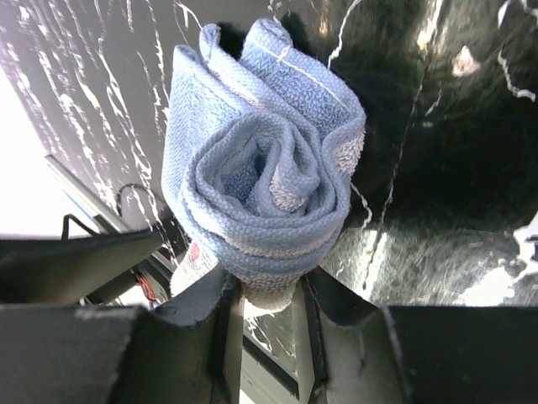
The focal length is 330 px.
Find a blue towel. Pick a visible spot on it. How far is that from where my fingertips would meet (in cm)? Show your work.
Where the fingertips would meet: at (268, 248), depth: about 14.9 cm
Blue towel: at (266, 130), depth: about 10.5 cm
Forward = object depth - fingertip depth = 10.5 - 14.9 = -4.4 cm
Right of the fingertips: about 0.0 cm
Down from the fingertips: about -4.3 cm
Distance = sqrt(forward^2 + right^2 + down^2) = sqrt((-4.4)^2 + 0.0^2 + (-4.3)^2) = 6.2 cm
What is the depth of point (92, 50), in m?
0.232
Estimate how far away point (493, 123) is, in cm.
8.5
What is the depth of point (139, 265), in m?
0.451
